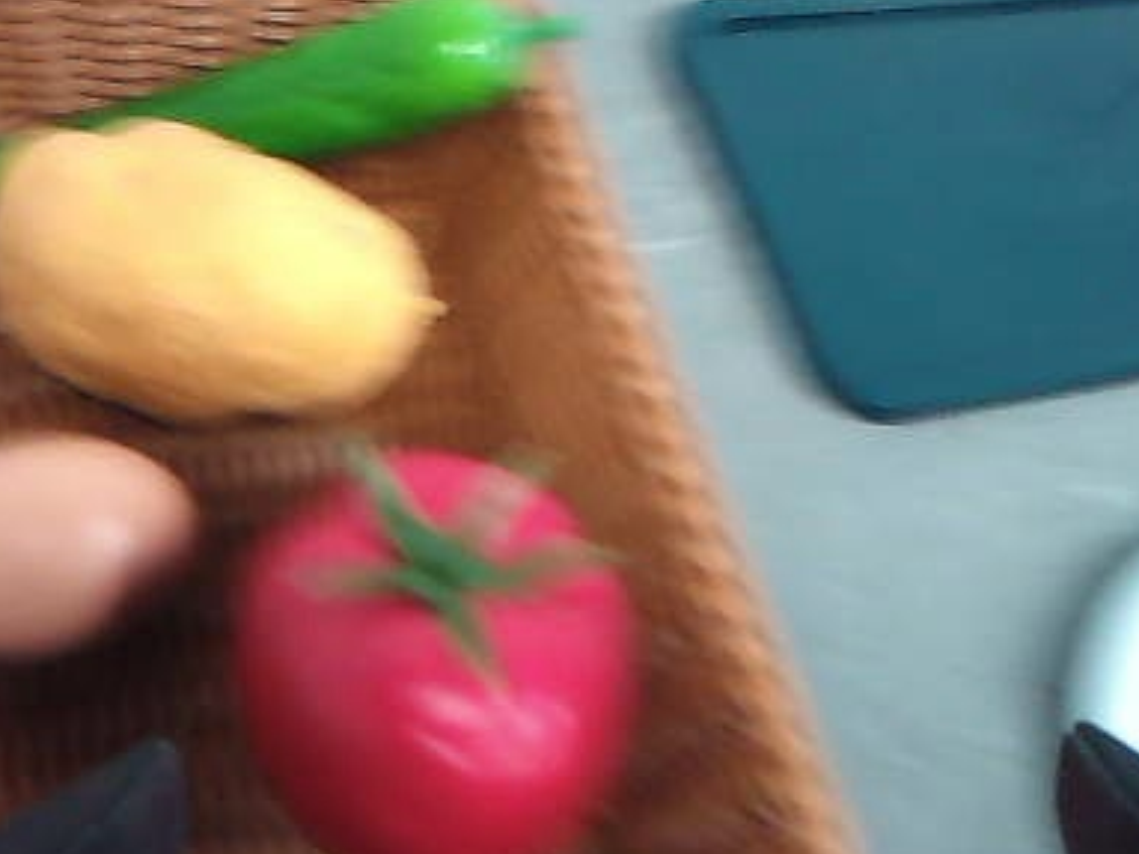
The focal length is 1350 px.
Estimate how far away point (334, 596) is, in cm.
24.7
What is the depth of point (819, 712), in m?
0.34
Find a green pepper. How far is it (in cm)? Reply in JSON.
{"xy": [441, 55], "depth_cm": 32.1}
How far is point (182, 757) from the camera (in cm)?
29.0
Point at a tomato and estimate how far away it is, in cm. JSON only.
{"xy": [435, 644], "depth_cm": 23.8}
